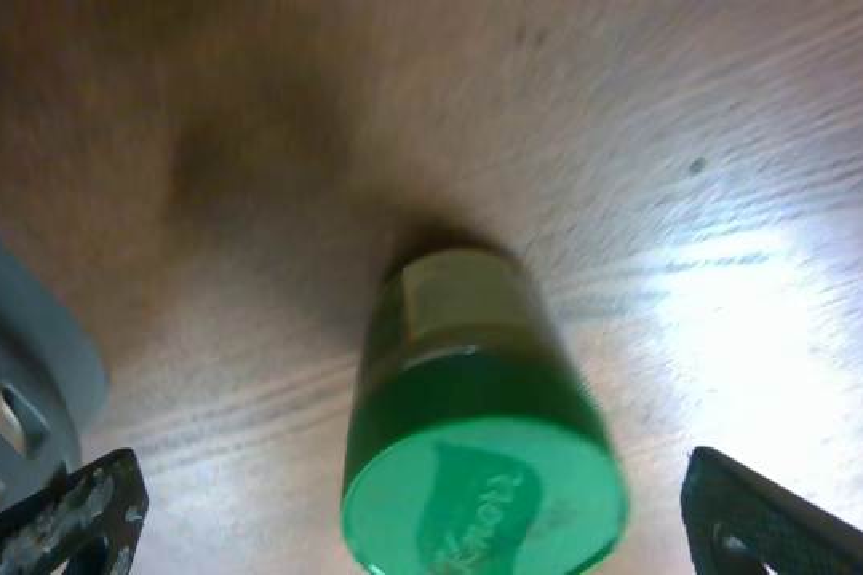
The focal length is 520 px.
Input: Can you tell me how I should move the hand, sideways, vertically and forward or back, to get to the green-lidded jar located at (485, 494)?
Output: 0.6 in to the right, 0.7 in down, 0.5 in forward.
